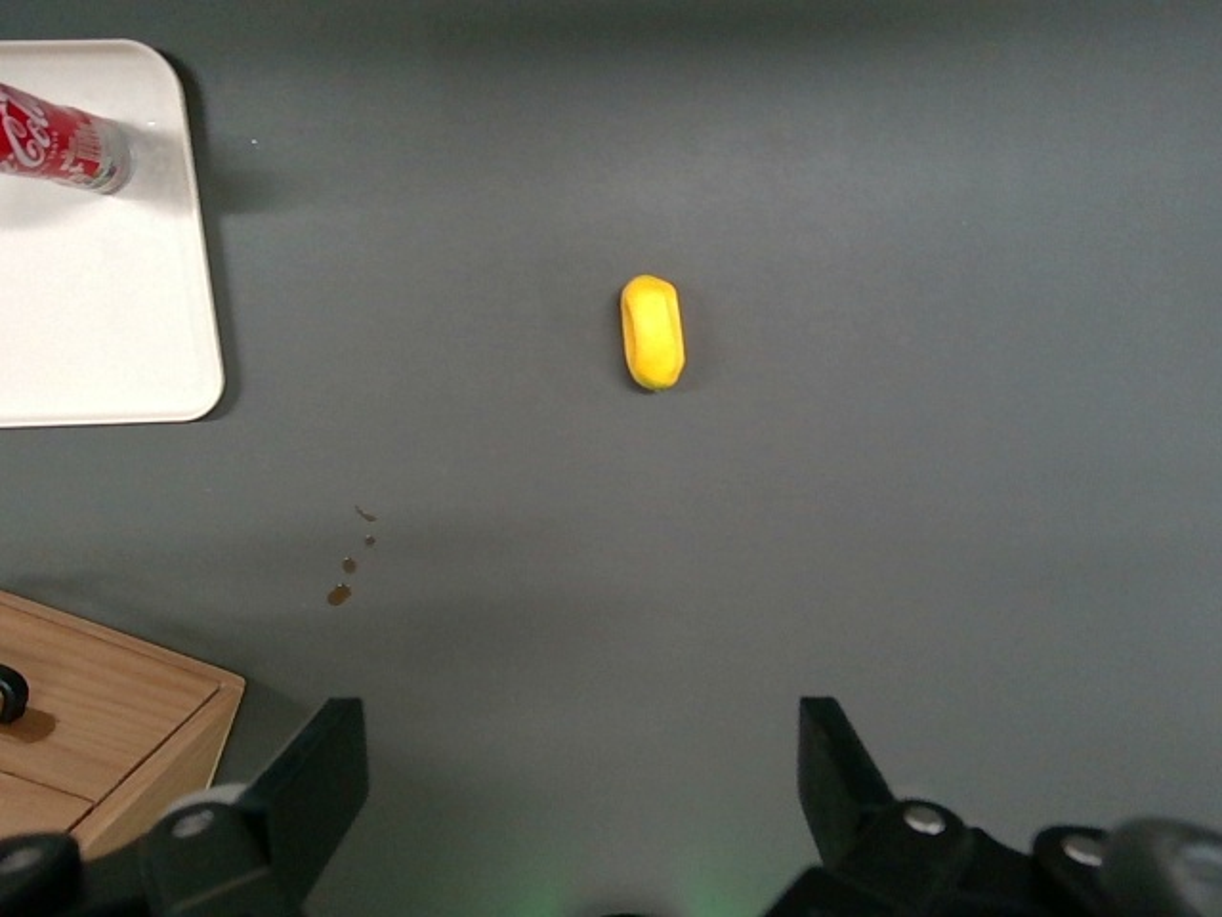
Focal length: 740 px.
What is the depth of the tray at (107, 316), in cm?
51.9
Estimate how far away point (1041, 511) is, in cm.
60.8
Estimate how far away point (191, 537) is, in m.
0.579
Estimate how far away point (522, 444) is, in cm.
57.6
